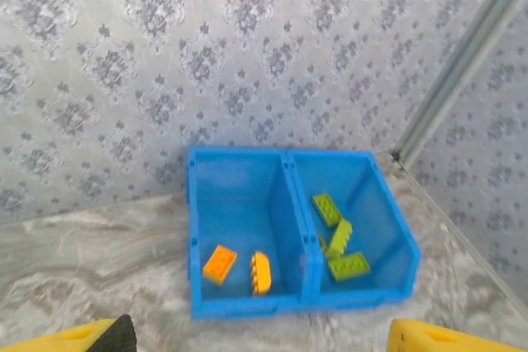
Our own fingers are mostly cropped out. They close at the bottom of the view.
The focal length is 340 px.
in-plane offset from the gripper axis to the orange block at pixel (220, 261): left by 5.3 cm / down by 21.4 cm
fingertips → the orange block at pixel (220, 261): 41.5 cm
